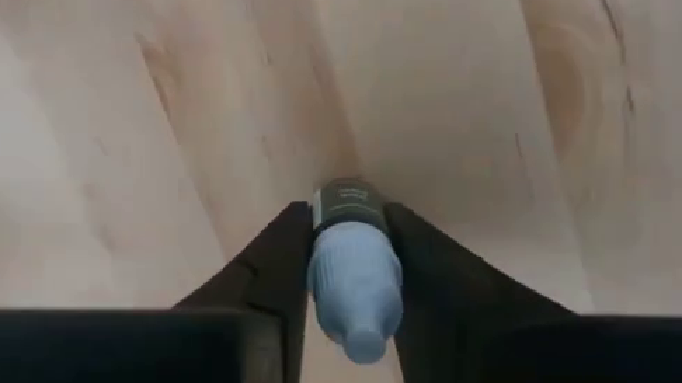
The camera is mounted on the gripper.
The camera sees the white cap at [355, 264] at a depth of 7.8 cm.
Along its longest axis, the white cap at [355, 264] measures 2.4 cm.
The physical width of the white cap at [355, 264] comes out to 1.5 cm.
